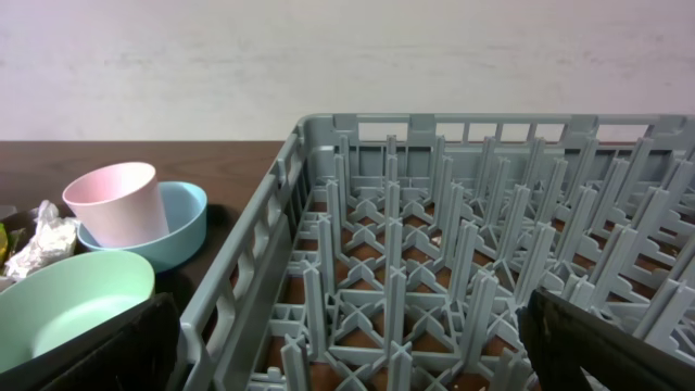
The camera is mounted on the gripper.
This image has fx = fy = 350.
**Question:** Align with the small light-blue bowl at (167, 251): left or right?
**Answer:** Left for the small light-blue bowl at (167, 251).

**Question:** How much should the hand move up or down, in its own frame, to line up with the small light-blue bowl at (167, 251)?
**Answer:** The gripper's vertical error to the small light-blue bowl at (167, 251), expressed in its own frame, is 11.7 centimetres down.

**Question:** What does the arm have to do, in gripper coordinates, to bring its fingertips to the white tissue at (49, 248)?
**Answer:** In the gripper's own frame, the offset from the fingertips to the white tissue at (49, 248) is 29.7 centimetres to the left, 12.4 centimetres down and 22.2 centimetres forward.

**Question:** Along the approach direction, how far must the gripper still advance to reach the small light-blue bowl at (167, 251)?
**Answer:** The small light-blue bowl at (167, 251) is 20.8 centimetres ahead.

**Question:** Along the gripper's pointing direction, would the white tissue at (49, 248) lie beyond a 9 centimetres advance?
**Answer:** Yes

